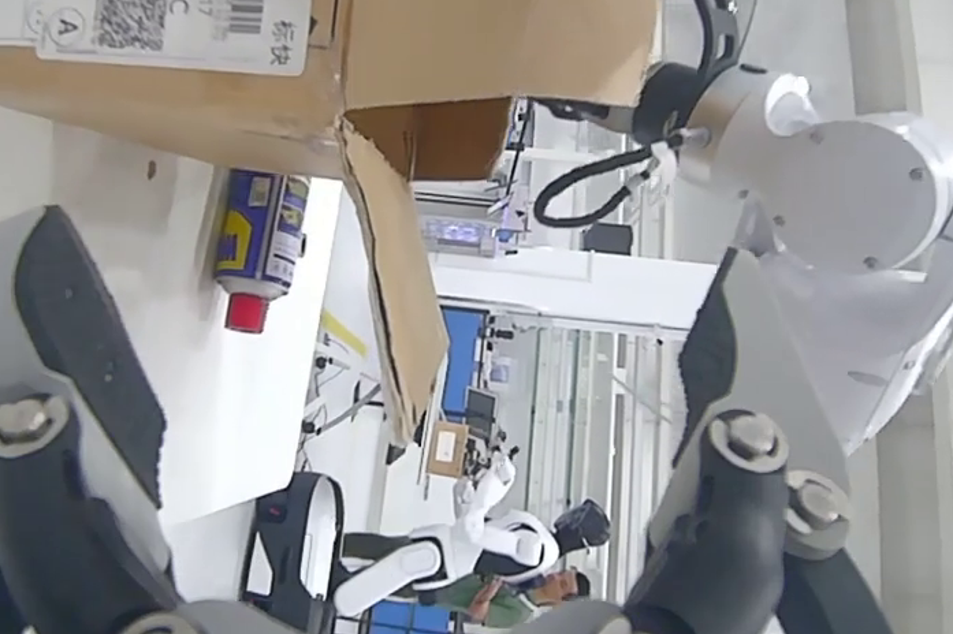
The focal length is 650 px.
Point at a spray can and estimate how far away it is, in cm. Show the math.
Pixel: (263, 207)
Opposite edges: (218, 247), (298, 258)
Size in the image = √((298 - 218)² + (258 - 247)²) = 81 px
True size ≈ 6.8 cm
Distance from the camera = focal length · true size / size in the image = 650 · 6.8 / 81 = 54.6 cm
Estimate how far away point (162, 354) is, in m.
0.478
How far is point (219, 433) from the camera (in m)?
0.608
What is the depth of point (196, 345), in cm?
53.5
